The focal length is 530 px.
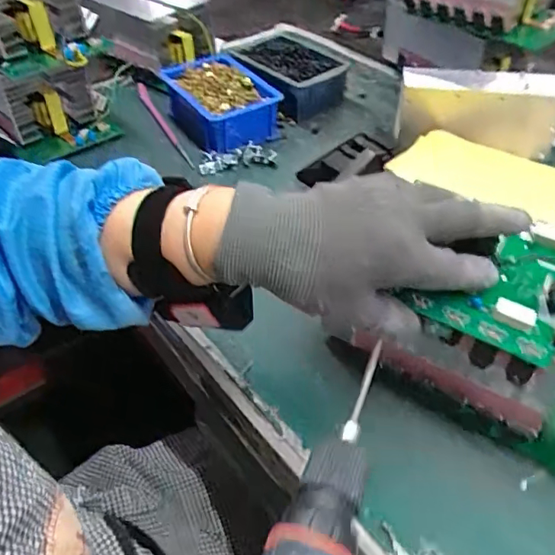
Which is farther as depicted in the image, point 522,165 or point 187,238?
point 522,165

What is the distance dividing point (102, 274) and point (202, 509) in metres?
0.27

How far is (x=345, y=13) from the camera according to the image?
30.87 inches

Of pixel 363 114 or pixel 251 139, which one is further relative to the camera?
pixel 363 114

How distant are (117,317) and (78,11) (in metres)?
0.41

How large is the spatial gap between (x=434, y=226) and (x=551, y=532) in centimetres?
20.6

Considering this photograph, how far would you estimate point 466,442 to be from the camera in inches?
14.61

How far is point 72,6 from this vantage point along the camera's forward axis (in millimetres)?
561

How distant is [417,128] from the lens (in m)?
0.62

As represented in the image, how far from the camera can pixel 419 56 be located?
70.6 centimetres

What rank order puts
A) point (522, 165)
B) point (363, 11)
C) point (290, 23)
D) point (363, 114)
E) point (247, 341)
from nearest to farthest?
1. point (247, 341)
2. point (522, 165)
3. point (363, 114)
4. point (363, 11)
5. point (290, 23)

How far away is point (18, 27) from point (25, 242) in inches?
13.68

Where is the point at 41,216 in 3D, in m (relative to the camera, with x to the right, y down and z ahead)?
(-0.148, -0.038, 0.330)

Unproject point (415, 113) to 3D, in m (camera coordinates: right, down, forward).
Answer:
(0.157, -0.186, 0.599)

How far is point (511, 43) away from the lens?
2.115 feet

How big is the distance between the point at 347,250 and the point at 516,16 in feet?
1.62

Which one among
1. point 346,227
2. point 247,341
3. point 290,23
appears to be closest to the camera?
point 346,227

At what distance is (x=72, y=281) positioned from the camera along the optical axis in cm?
33.8

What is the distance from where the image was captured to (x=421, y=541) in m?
0.32

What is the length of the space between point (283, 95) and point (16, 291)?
0.38 meters

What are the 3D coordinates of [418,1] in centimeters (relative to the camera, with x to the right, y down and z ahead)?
(17.1, -33.4, 63.6)

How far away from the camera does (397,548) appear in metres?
0.32
